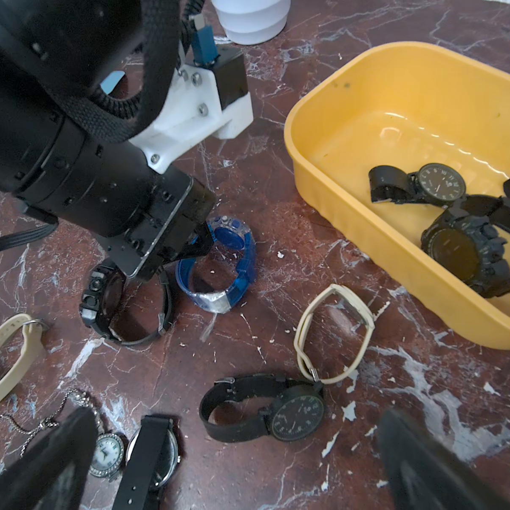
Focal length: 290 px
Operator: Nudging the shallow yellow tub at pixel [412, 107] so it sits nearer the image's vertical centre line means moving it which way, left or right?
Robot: Left
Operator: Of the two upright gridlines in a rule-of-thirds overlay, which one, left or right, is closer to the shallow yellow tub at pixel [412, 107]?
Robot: Right
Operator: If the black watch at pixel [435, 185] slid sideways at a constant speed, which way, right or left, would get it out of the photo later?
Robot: Left
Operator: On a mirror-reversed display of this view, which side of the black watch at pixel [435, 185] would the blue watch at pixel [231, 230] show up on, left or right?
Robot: Right
